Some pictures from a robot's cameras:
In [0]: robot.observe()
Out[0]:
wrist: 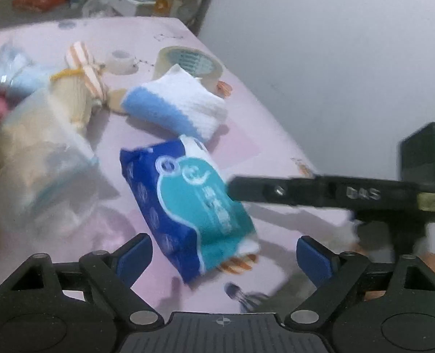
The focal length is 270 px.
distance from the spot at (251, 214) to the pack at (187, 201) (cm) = 11
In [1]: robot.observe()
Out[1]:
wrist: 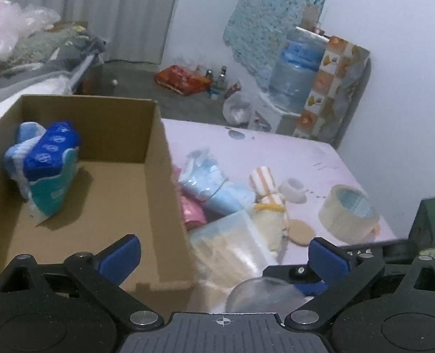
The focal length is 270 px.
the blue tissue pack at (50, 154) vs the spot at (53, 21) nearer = blue tissue pack at (50, 154)
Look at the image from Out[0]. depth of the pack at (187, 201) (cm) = 21
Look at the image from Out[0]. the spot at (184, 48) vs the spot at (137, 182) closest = spot at (137, 182)
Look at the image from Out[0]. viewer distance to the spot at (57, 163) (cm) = 19
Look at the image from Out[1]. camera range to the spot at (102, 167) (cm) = 40
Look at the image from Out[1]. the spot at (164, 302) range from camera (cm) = 15
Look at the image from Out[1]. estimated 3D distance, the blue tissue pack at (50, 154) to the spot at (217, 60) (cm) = 255
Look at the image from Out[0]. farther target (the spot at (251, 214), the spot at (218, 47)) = spot at (218, 47)
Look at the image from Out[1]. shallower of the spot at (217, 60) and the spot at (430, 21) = spot at (430, 21)
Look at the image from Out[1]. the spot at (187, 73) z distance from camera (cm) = 215
